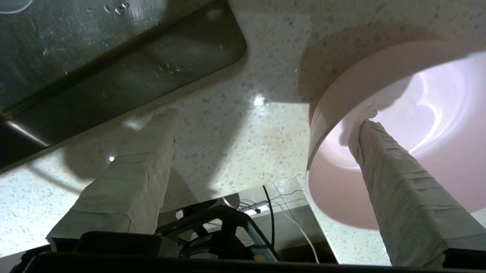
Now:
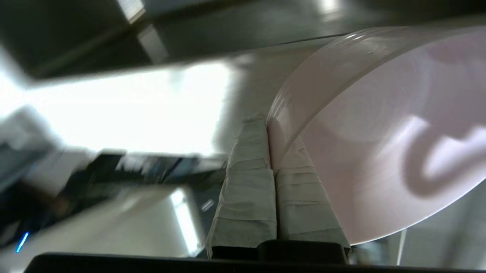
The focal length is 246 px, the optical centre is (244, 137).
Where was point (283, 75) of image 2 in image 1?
[82, 171]
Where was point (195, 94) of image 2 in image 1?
[31, 203]
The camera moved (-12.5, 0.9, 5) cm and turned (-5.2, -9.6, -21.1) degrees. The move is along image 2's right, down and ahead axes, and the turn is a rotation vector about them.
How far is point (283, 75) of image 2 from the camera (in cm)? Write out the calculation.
Match in image 1: (82, 171)
Lens distortion: small
With the camera's turn undone = (82, 171) rotated by (5.2, 9.6, 21.1) degrees = (137, 99)
Parallax in x = 137 − 283 = -146 px
Pixels from centre = 137 − 244 = -107 px
Depth = (focal length × move right − pixels from centre × move ahead) ÷ parallax = (246 × (-12.5) − (-107) × 5) ÷ (-146) = (-3075 − (-535)) ÷ (-146) = -2540 ÷ (-146) = 17.4 cm
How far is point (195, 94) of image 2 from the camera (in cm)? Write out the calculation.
Match in image 1: (31, 203)
Lens distortion: small
With the camera's turn undone = (31, 203) rotated by (5.2, 9.6, 21.1) degrees = (91, 110)
Parallax in x = 91 − 195 = -104 px
Pixels from centre = 91 − 244 = -153 px
Depth = (focal length × move right − pixels from centre × move ahead) ÷ parallax = (246 × (-12.5) − (-153) × 5) ÷ (-104) = (-3075 − (-765)) ÷ (-104) = -2310 ÷ (-104) = 22.2 cm
